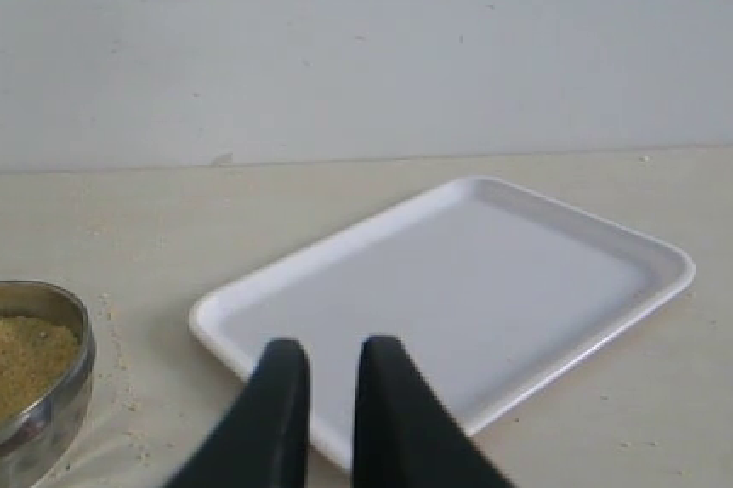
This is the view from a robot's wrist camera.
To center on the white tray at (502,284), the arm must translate right.
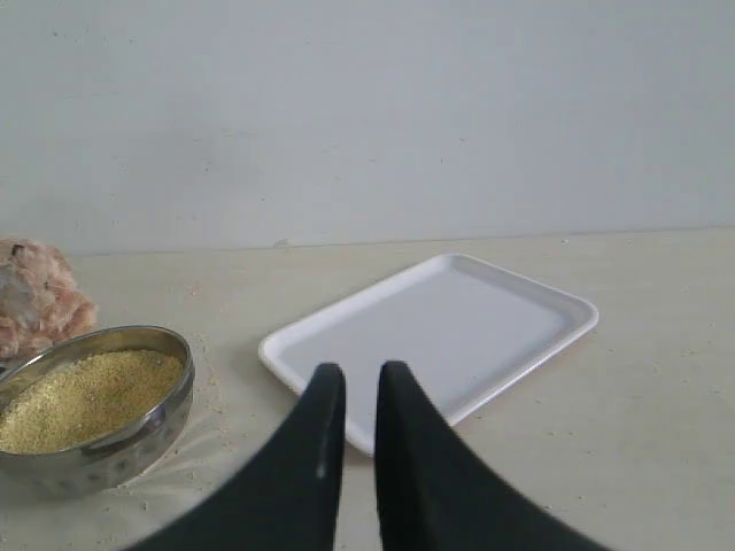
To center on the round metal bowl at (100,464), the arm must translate left.
